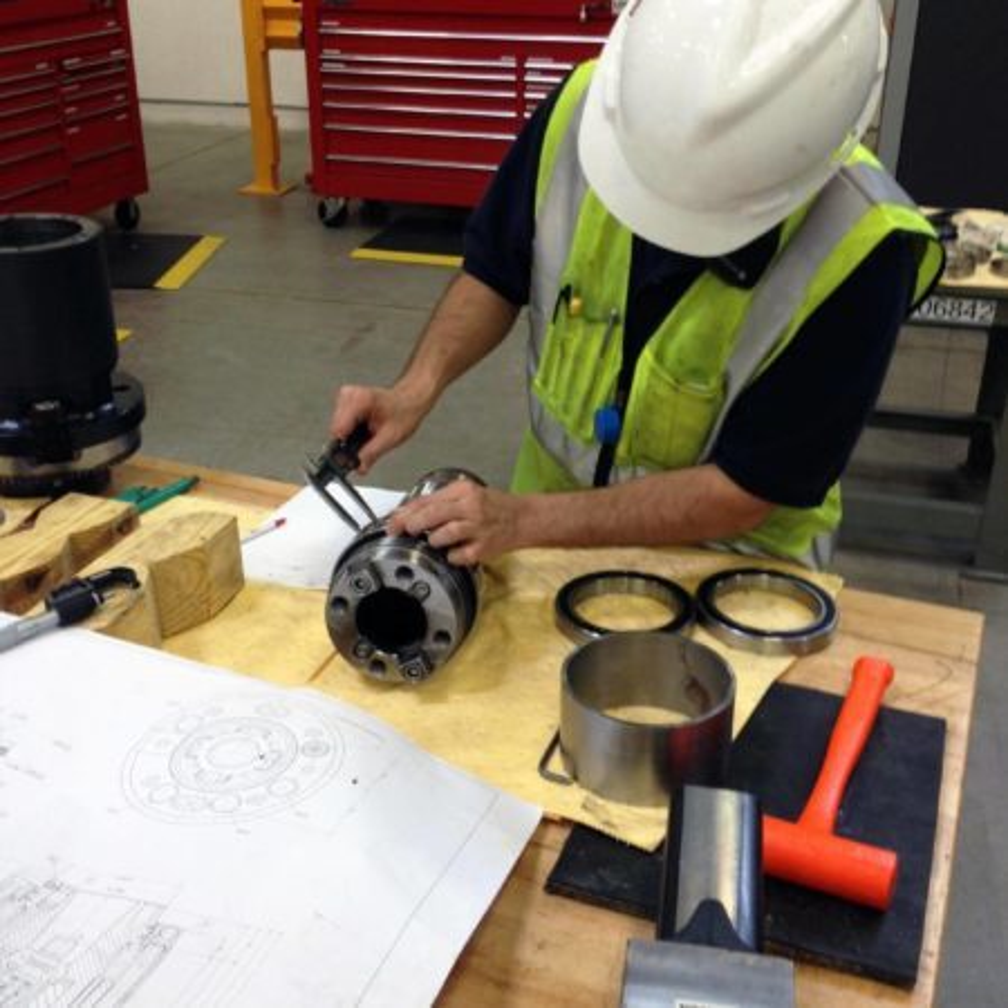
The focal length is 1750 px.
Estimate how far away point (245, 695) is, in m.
1.999
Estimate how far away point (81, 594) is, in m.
2.115
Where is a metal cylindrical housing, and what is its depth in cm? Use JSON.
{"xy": [402, 599], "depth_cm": 214.8}
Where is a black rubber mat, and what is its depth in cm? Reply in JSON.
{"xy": [785, 791], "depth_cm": 196.3}
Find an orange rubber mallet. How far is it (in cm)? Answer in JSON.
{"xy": [823, 807], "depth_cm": 191.3}
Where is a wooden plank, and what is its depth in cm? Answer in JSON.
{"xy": [173, 579], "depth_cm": 220.4}
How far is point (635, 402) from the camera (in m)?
2.516
